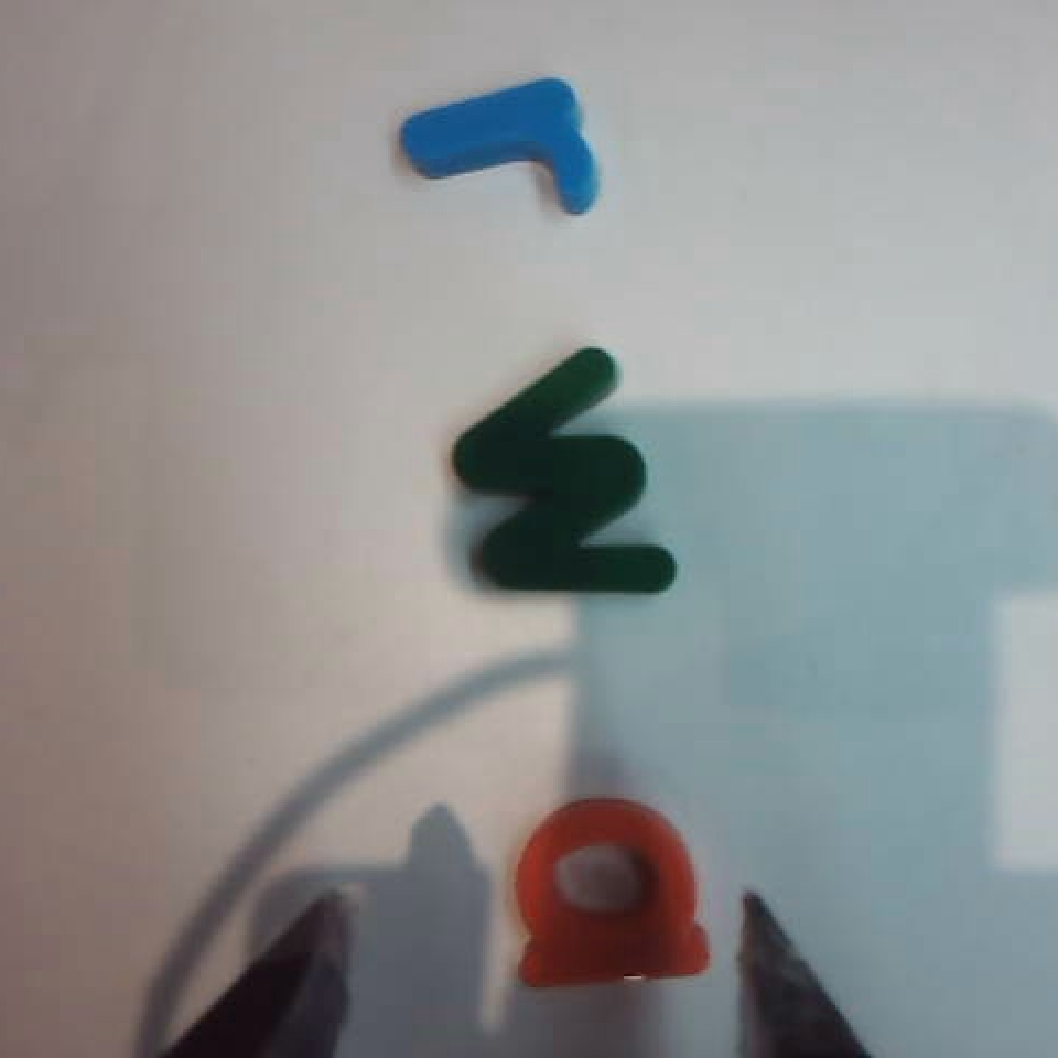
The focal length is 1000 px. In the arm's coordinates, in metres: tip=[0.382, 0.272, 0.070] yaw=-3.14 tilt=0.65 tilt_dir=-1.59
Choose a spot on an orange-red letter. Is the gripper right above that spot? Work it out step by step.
Orange-red letter: pixel (609, 889)
Going straight down, the gripper lands at: (563, 845)
Gap right in the image ≈ 0.005 m
Gap up in the image ≈ -0.006 m
Image right, in the arm's axes = (cos(yaw), sin(yaw)) = (cos(-3.14), sin(-3.14)) = (-1.000, -0.002)
Image up, in the arm's axes = (-sin(yaw), cos(yaw)) = (0.002, -1.000)
Move = gap right · image right + gap up · image up = 0.005 · (-1.000, -0.002) + (-0.006) · (0.002, -1.000) = (-0.005, 0.006) m
Target = tip + move = (0.382, 0.272) + (-0.005, 0.006) = (0.377, 0.278) m
Length of the move = √((-0.005)² + 0.006²) = 0.008 m
Lined up (within 0.02 m)? 0.008 < 0.02, so yes
